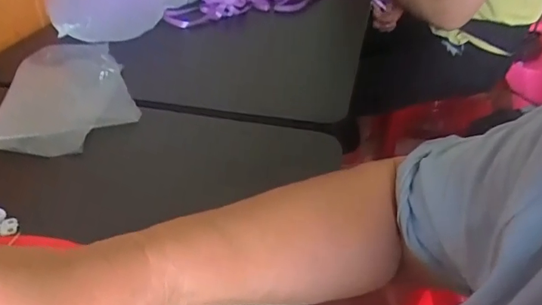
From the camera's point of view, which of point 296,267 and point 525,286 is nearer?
point 525,286

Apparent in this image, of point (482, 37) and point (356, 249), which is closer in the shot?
point (356, 249)

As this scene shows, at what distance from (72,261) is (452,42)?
3.759 feet

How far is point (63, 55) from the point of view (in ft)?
1.970

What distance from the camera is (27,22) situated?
2.299 feet

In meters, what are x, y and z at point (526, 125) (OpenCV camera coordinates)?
(0.146, -0.016, 0.270)

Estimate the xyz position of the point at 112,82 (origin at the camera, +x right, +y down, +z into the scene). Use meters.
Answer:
(-0.187, -0.083, 0.558)

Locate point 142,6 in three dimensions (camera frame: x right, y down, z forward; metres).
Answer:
(-0.206, -0.234, 0.758)

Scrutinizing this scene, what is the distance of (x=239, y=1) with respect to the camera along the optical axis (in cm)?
78.4

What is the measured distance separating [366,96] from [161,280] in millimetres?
932

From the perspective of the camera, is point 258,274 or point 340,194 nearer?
point 258,274

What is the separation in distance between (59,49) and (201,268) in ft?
1.524

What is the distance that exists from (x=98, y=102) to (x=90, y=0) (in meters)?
0.326

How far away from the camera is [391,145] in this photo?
143.3cm

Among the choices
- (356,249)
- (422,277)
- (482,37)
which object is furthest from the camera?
(482,37)

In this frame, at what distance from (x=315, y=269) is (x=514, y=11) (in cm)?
101.2

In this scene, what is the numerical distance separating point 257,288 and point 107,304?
3.86 inches

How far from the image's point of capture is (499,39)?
3.821ft

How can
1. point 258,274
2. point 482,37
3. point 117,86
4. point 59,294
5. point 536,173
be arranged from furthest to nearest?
point 482,37 > point 117,86 > point 258,274 > point 536,173 > point 59,294

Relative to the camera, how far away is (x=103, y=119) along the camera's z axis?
20.26 inches

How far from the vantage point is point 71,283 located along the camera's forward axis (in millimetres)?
195

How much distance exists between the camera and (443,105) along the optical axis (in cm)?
128.9

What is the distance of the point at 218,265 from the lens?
25.3 cm
